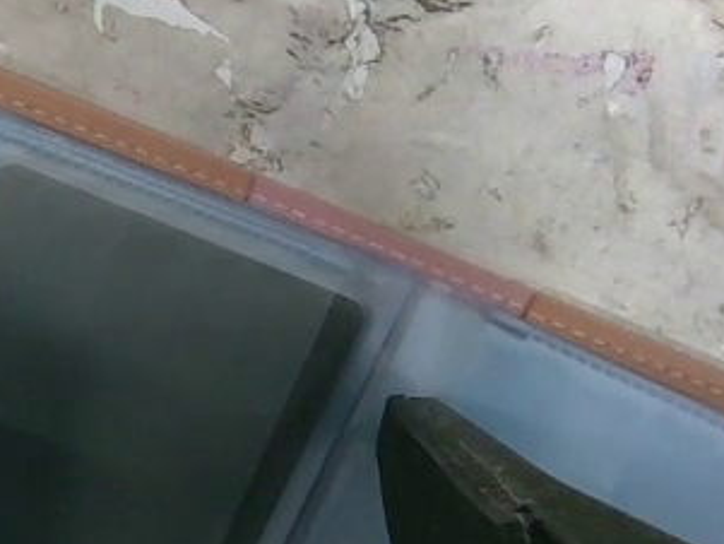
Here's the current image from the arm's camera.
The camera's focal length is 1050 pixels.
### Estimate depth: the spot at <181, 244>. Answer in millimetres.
I'd say 150 millimetres.

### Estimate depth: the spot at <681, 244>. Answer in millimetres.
I'd say 152 millimetres.

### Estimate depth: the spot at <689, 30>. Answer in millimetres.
I'd say 144 millimetres.

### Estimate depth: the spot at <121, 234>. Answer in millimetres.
I'd say 149 millimetres.

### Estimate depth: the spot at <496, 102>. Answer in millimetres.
I'd say 146 millimetres.

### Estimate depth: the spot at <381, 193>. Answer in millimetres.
I'd say 149 millimetres.

